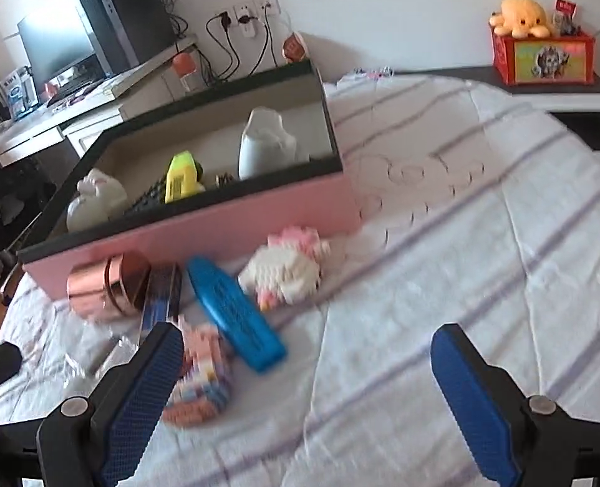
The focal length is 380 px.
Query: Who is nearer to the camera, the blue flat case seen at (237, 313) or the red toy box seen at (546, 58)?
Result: the blue flat case
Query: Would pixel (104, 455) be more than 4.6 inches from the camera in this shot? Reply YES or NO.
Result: NO
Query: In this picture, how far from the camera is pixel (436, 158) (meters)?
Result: about 0.286 meters
